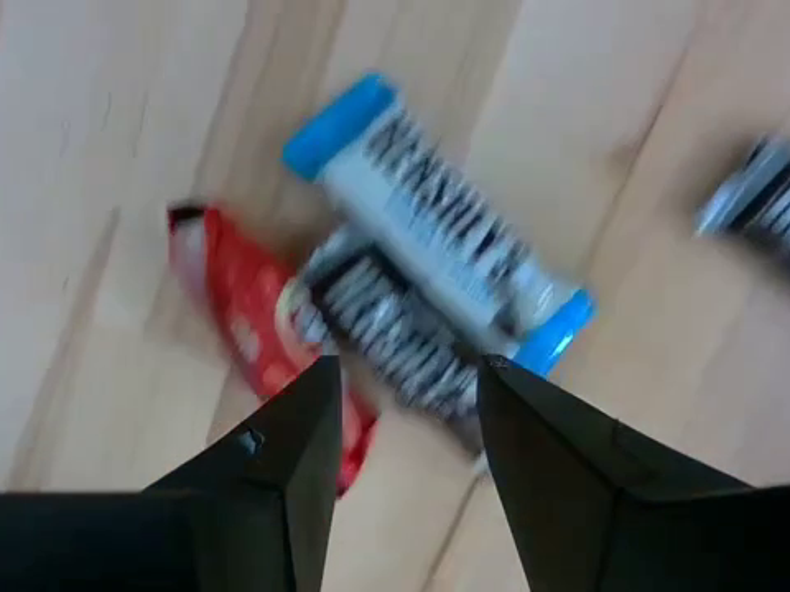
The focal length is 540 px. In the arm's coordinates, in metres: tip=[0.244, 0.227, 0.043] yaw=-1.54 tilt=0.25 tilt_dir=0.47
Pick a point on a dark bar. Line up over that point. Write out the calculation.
Dark bar: pixel (392, 329)
Going straight down, the gripper lands at: (424, 348)
Gap right in the image ≈ -0.009 m
Gap up in the image ≈ 0.005 m
Image right, in the arm's axes = (cos(yaw), sin(yaw)) = (cos(-1.54), sin(-1.54)) = (0.031, -1.000)
Image up, in the arm's axes = (-sin(yaw), cos(yaw)) = (1.000, 0.031)
Move = gap right × image right + gap up × image up = -0.009 × (0.031, -1.000) + 0.005 × (1.000, 0.031) = (0.005, 0.009) m
New position = tip + move = (0.244, 0.227) + (0.005, 0.009) = (0.249, 0.236) m
Length of the move = √(0.005² + 0.009²) = 0.010 m
Lined up to begin with (within 0.02 m)? 0.010 < 0.02, so yes
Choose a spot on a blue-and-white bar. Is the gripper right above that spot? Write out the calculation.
Blue-and-white bar: pixel (435, 222)
Going straight down, the gripper lands at: (424, 348)
Gap right in the image ≈ 0.002 m
Gap up in the image ≈ 0.033 m
Image right, in the arm's axes = (cos(yaw), sin(yaw)) = (cos(-1.54), sin(-1.54)) = (0.031, -1.000)
Image up, in the arm's axes = (-sin(yaw), cos(yaw)) = (1.000, 0.031)
Move = gap right × image right + gap up × image up = 0.002 × (0.031, -1.000) + 0.033 × (1.000, 0.031) = (0.033, -0.001) m
New position = tip + move = (0.244, 0.227) + (0.033, -0.001) = (0.277, 0.226) m
Length of the move = √(0.033² + (-0.001)²) = 0.033 m
Lined up (within 0.02 m)? 0.033 ≥ 0.02, so no
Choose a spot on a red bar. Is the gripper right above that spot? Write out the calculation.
Red bar: pixel (260, 329)
Going straight down, the gripper lands at: (424, 348)
Gap right in the image ≈ -0.041 m
Gap up in the image ≈ 0.006 m
Image right, in the arm's axes = (cos(yaw), sin(yaw)) = (cos(-1.54), sin(-1.54)) = (0.031, -1.000)
Image up, in the arm's axes = (-sin(yaw), cos(yaw)) = (1.000, 0.031)
Move = gap right × image right + gap up × image up = -0.041 × (0.031, -1.000) + 0.006 × (1.000, 0.031) = (0.005, 0.041) m
New position = tip + move = (0.244, 0.227) + (0.005, 0.041) = (0.249, 0.268) m
Length of the move = √(0.005² + 0.041²) = 0.041 m
Lined up (within 0.02 m)? 0.041 ≥ 0.02, so no
